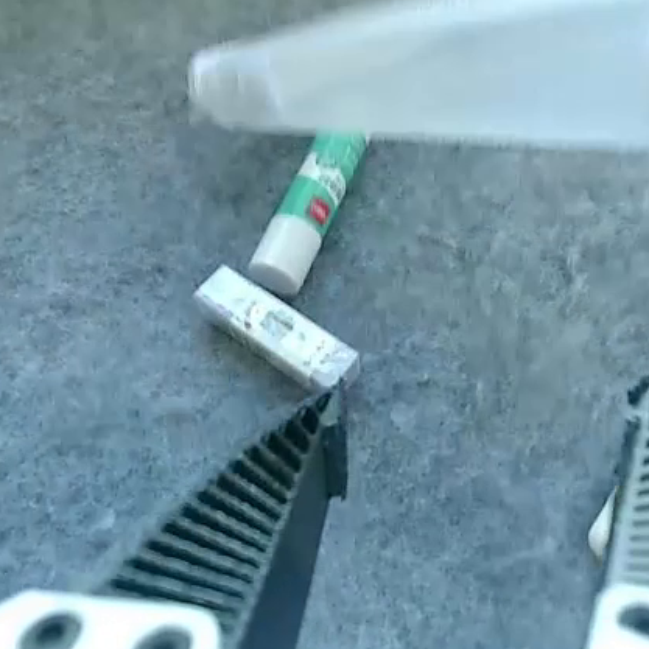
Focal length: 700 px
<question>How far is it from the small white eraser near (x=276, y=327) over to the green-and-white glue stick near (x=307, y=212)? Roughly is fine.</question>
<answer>2 inches.</answer>
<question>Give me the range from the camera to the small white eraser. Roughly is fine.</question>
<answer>9 inches.</answer>
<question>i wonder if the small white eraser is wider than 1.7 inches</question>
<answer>No.</answer>
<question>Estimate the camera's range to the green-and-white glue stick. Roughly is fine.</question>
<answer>10 inches.</answer>
